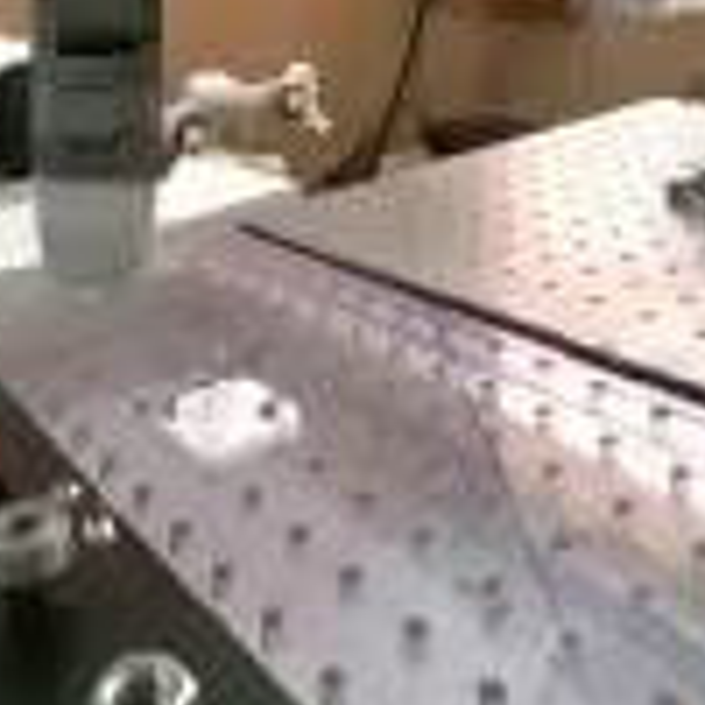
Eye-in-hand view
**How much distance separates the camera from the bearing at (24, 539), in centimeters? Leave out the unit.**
22.4

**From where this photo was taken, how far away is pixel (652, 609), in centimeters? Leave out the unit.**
23.7

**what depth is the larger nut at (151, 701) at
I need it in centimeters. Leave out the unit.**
18.0

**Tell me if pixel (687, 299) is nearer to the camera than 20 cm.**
no

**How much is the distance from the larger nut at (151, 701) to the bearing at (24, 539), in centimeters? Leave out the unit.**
6.1

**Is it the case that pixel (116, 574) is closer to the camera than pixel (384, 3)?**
yes

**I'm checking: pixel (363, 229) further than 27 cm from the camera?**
yes

